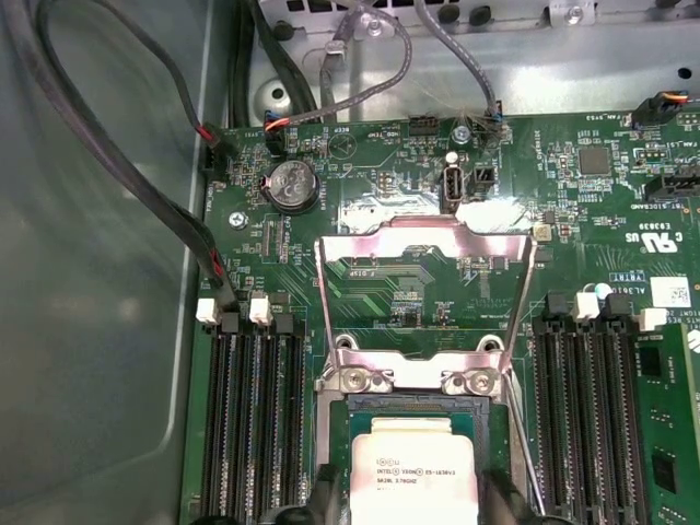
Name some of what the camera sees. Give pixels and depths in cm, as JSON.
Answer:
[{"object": "green motherboard", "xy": [361, 174], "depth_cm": 18.3}]

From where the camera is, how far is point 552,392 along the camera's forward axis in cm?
15.5

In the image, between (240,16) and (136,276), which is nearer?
(136,276)

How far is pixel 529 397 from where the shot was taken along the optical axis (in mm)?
157

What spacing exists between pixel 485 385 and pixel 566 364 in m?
0.030

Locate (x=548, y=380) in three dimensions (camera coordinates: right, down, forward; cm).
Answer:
(7.2, 4.1, 15.6)

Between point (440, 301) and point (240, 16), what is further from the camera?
point (240, 16)

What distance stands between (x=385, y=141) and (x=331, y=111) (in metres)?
0.028

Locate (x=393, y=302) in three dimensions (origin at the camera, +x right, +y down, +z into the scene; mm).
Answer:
(17, 13, 171)

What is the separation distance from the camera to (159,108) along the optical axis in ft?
0.520

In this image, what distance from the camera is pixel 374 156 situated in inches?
7.26

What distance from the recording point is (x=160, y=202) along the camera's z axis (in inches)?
4.70

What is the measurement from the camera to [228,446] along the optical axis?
165 millimetres

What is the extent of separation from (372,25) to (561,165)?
0.112 meters

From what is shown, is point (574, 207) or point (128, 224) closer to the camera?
point (128, 224)

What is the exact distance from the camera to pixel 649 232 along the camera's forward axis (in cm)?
16.5

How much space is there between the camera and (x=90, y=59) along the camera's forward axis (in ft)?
0.403

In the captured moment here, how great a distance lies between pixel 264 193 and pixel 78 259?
0.261ft
